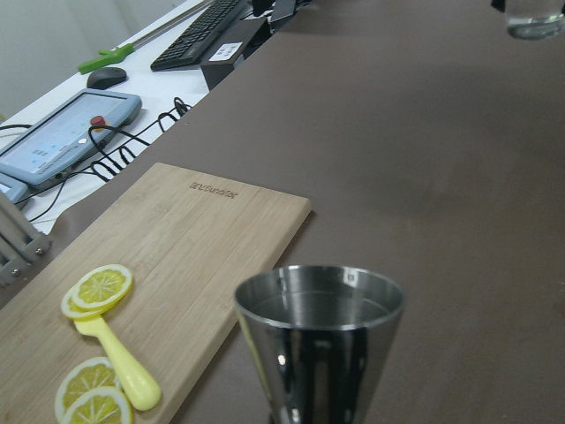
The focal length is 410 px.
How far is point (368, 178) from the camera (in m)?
0.471
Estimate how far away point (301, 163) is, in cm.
51.6
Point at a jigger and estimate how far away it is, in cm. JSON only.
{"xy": [322, 352], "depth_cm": 9.7}
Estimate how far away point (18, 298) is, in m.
0.432
